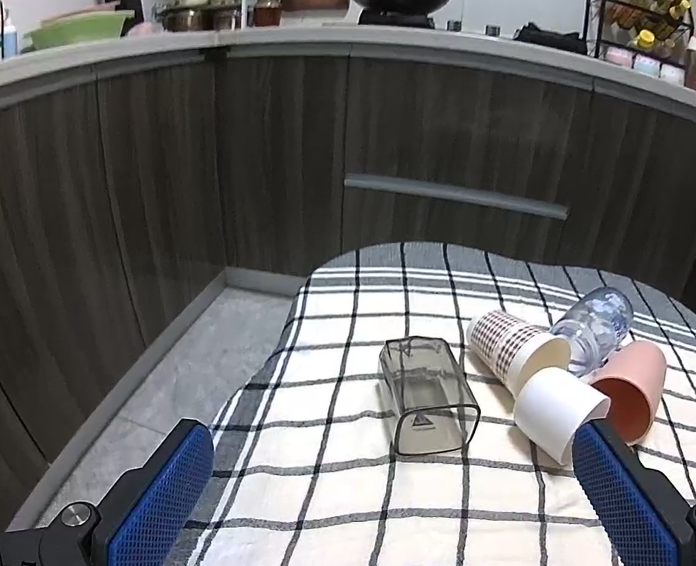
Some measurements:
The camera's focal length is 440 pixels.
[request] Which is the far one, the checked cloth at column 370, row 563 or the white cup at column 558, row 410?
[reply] the white cup
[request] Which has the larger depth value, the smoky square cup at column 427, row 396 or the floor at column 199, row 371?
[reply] the floor
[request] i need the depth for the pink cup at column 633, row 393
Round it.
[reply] 31 centimetres
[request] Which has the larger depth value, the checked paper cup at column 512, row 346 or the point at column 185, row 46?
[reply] the point at column 185, row 46
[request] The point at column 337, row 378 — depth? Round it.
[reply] 41 centimetres
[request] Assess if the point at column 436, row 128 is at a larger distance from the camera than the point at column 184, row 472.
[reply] yes
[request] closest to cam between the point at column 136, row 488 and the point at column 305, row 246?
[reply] the point at column 136, row 488
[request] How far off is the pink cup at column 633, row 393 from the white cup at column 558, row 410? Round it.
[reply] 8 centimetres
